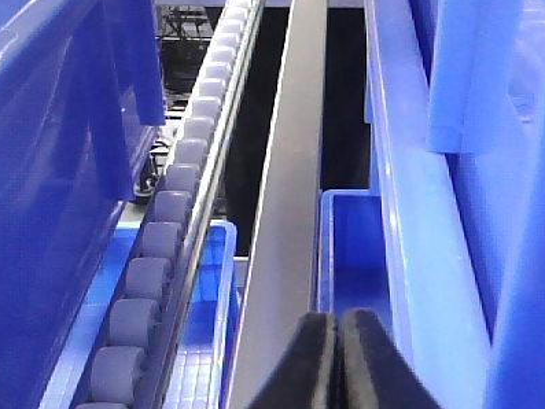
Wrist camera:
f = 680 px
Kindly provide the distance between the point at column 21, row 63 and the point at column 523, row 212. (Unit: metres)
Around 0.203 m

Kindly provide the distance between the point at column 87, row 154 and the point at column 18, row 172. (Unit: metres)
Around 0.075 m

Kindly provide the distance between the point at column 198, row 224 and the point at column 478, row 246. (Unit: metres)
Around 0.306 m

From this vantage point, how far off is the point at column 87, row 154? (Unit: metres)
Around 0.379 m

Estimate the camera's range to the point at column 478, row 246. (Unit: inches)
Around 8.1 in

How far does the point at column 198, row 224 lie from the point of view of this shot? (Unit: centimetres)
Around 48.9 cm

